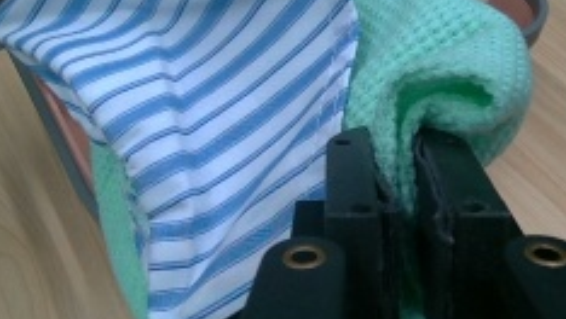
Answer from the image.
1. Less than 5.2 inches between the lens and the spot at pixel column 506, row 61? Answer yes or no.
yes
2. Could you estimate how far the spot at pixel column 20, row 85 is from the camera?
It's 15.4 inches away.
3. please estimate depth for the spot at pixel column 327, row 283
Approximately 2.5 inches.
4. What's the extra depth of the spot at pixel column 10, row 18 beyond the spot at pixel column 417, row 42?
by 1.5 inches
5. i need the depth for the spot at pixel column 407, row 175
Its depth is about 3.6 inches.
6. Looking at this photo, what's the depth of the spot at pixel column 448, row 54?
Around 3.7 inches.
